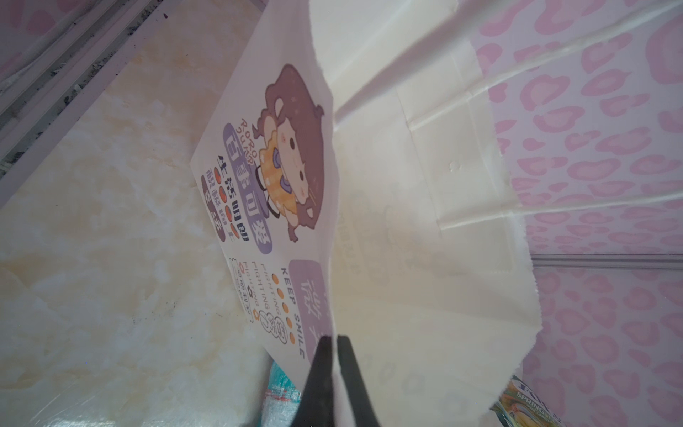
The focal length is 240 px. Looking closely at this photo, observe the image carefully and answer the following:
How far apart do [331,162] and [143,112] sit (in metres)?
0.33

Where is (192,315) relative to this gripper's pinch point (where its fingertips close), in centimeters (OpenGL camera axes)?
(-17.0, -6.5, -19.7)

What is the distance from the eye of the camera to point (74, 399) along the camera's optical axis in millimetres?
231

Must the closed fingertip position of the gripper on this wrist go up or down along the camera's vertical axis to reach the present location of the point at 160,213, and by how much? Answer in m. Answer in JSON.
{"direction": "up", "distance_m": 0.051}

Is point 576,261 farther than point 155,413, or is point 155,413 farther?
point 576,261

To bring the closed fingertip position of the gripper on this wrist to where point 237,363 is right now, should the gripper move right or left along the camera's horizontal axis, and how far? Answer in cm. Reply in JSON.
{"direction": "left", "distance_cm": 12.3}

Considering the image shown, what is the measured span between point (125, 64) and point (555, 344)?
116.9cm

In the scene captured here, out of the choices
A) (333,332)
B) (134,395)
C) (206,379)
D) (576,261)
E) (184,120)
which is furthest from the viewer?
(576,261)

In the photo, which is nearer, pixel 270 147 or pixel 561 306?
pixel 270 147

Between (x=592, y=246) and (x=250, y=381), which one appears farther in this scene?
(x=592, y=246)

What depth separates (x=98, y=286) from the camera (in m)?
0.25

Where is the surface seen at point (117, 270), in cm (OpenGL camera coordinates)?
(-23.5, -5.8, -25.9)

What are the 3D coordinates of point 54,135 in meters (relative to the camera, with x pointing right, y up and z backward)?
(-0.291, 0.076, -0.249)

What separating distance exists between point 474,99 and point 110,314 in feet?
1.26

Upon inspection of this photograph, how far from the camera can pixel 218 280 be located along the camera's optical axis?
0.31 meters

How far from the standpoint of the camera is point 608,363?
636mm

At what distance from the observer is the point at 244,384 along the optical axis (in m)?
0.31

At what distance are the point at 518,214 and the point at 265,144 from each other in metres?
0.17

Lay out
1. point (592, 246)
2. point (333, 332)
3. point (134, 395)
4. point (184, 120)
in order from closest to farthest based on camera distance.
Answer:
point (333, 332) → point (134, 395) → point (184, 120) → point (592, 246)

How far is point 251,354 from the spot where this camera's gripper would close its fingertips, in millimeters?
281

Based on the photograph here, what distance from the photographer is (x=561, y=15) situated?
0.31 metres

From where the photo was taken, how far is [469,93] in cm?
16.1

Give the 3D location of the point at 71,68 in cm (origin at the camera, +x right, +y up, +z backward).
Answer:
(-30.6, 15.8, -27.9)

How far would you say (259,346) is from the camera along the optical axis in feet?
1.07

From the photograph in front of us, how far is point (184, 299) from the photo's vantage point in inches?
11.36

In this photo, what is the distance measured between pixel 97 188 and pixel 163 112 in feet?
0.36

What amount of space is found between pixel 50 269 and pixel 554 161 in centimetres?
80.0
